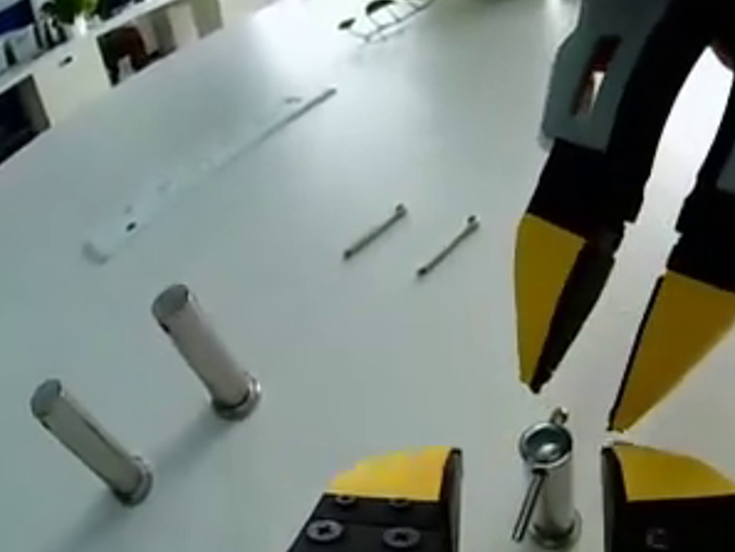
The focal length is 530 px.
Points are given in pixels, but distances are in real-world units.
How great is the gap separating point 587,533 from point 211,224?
0.32 metres

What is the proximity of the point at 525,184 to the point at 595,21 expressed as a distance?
19.7 centimetres

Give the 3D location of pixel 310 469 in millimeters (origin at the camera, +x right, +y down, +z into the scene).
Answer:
(-27, 80, 209)

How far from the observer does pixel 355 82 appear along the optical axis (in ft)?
1.74

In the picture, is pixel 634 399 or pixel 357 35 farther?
pixel 357 35

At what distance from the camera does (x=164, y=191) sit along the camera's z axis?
44.4 cm

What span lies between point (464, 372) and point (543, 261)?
0.10 meters

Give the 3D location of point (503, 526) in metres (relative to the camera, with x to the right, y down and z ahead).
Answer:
(0.043, 0.091, 0.168)

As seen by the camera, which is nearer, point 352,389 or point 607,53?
point 607,53

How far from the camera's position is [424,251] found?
29.3cm

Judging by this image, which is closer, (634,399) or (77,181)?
(634,399)

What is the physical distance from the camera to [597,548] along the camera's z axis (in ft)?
0.49

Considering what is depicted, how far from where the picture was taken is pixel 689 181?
27.6cm

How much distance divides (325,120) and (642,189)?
1.259 feet

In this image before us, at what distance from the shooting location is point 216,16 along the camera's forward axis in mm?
2863

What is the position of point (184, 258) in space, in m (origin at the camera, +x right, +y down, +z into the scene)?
(-0.131, -0.009, 0.354)

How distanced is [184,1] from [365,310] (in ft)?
11.56

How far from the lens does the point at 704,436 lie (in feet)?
0.54

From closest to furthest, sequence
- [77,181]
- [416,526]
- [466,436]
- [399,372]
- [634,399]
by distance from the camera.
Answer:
1. [416,526]
2. [634,399]
3. [466,436]
4. [399,372]
5. [77,181]

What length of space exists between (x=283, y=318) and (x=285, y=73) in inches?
17.20

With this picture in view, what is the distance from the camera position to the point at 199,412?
0.25 meters

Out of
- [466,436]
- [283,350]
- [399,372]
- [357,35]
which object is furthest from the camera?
[357,35]

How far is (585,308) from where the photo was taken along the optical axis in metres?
0.14
